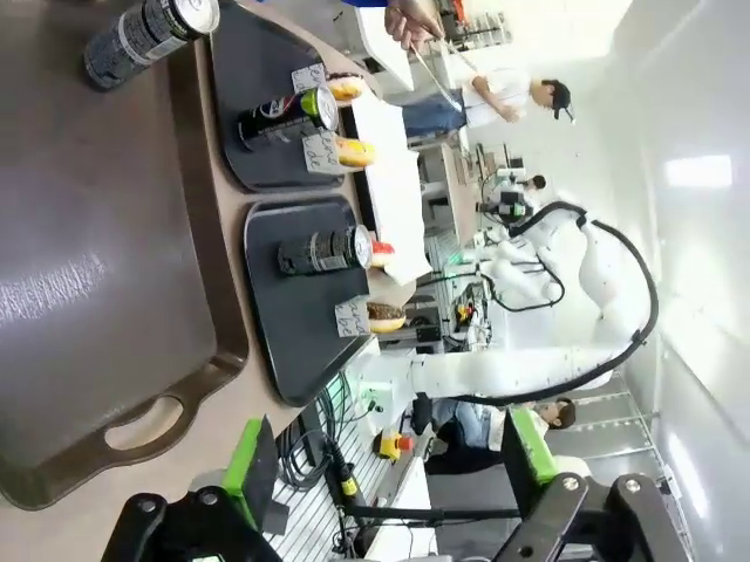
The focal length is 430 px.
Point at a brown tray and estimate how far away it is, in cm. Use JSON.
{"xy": [121, 316], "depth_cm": 29.6}
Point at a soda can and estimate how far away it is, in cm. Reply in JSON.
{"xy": [306, 114], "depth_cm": 42.2}
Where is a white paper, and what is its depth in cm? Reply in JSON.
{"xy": [353, 321], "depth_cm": 65.4}
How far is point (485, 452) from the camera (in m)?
2.937
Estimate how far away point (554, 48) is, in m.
4.105
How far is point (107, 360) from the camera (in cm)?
27.7
